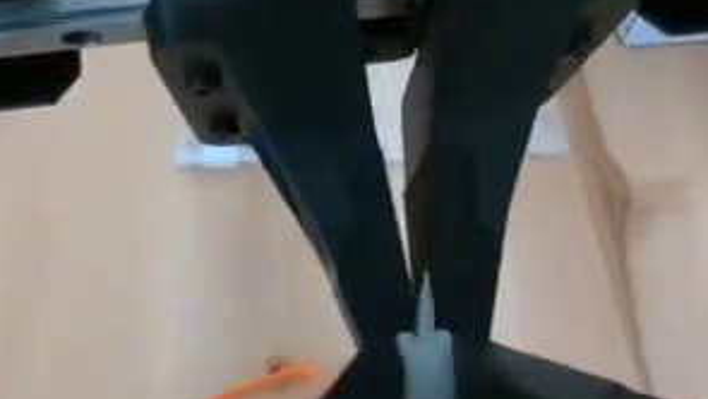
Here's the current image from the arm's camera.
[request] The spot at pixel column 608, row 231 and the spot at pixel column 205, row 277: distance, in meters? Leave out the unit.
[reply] 0.165
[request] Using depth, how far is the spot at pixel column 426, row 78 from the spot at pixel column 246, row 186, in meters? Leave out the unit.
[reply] 0.204
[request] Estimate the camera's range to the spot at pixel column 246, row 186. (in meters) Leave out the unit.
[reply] 0.317
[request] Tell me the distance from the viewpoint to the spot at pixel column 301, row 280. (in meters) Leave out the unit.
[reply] 0.300
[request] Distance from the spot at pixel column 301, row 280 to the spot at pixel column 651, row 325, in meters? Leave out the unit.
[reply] 0.138
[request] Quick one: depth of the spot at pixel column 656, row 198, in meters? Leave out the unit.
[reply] 0.332
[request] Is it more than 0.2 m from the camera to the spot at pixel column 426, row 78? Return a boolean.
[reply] False
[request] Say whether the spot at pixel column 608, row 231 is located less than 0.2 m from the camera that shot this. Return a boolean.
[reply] False
